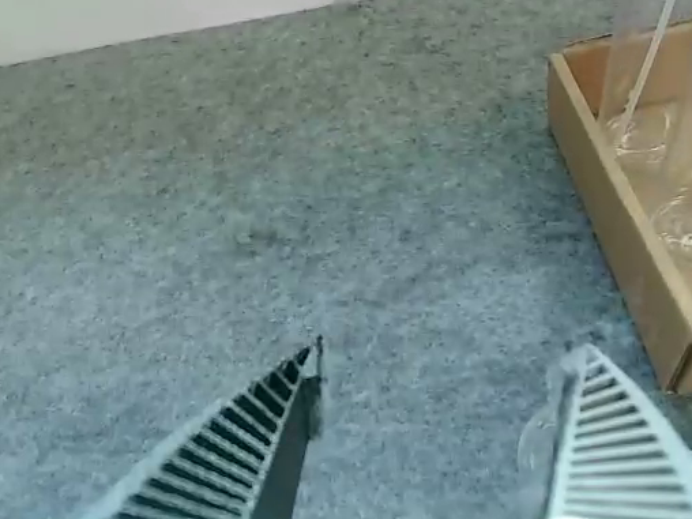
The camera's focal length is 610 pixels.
* **depth to the point at 217,489:** 90 mm.
* **depth at the point at 243,440:** 101 mm.
* **measured depth of the point at 166,452:** 95 mm.
* **measured distance the point at 375,222 to the point at 166,452:** 205 mm.
* **d(the point at 387,256, the point at 243,440):** 182 mm.
